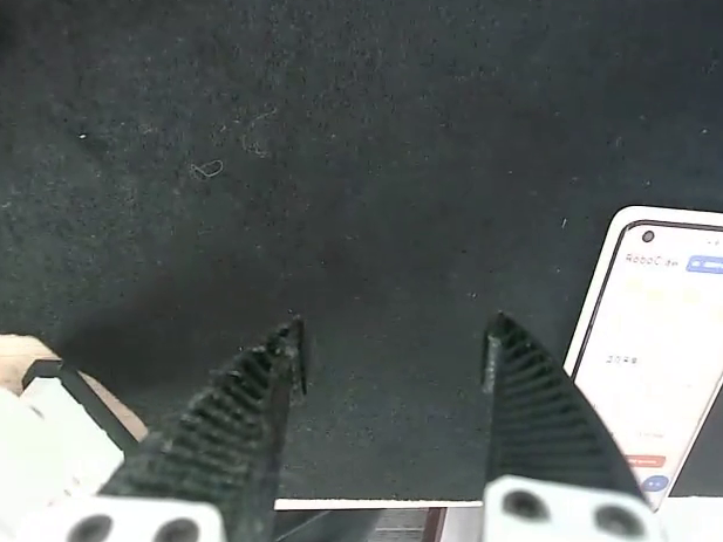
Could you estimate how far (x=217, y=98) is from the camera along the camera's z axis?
18.4 centimetres

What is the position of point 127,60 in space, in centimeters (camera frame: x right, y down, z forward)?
(-7.8, -7.0, 17.7)

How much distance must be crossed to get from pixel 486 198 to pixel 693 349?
0.392ft

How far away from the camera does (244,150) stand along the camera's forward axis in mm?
191

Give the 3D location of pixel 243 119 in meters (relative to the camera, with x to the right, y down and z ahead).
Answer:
(-0.042, -0.053, 0.187)

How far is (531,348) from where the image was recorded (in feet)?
0.378

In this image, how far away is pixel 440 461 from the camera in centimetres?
25.9

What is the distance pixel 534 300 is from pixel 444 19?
11.6cm

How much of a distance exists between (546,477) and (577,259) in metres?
0.149

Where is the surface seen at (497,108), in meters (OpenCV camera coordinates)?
(0.049, -0.058, 0.190)

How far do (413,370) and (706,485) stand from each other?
0.170 metres

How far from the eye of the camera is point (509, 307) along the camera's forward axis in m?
0.225

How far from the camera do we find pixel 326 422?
0.245 m

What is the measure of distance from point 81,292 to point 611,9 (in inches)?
8.61

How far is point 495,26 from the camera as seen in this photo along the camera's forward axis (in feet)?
0.587

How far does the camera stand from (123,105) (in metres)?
0.182

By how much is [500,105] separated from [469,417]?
0.458 feet

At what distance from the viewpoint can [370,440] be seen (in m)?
0.251
